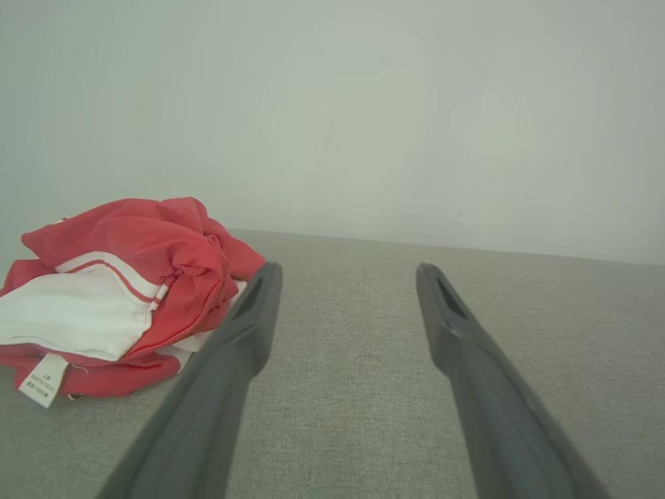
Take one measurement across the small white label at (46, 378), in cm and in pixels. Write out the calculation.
True span ~ 3.2 cm
Opposite edges: (33, 399), (61, 356)
Span in the image = sqrt((61 - 33)**2 + (399 - 356)**2) = 51 px
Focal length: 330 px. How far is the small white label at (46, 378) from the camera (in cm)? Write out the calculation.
Distance = focal length * true span / span in the image = 330 * 3.2 / 51 = 20.7 cm
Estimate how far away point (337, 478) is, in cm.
19.9
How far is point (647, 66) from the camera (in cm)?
53.8
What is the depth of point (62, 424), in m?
0.214
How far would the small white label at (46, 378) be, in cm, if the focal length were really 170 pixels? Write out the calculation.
Distance = focal length * true span / span in the image = 170 * 3.2 / 51 = 10.7 cm
